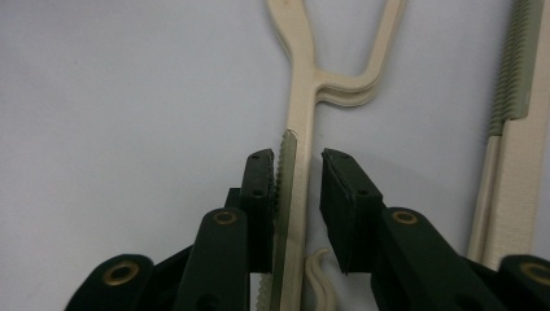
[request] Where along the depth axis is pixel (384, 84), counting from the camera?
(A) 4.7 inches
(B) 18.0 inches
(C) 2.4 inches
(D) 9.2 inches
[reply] (A) 4.7 inches
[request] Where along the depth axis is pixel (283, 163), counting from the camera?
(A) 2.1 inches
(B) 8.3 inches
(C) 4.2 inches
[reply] (C) 4.2 inches
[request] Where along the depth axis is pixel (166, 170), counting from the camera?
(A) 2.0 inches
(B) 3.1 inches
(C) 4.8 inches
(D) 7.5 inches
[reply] (C) 4.8 inches
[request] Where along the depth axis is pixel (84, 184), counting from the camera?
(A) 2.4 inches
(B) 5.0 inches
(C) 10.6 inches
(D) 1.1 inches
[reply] (B) 5.0 inches
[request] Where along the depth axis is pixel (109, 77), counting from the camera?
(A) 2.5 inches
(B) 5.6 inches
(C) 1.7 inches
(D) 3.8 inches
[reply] (B) 5.6 inches
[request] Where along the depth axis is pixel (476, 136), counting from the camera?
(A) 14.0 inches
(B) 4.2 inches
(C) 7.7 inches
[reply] (B) 4.2 inches
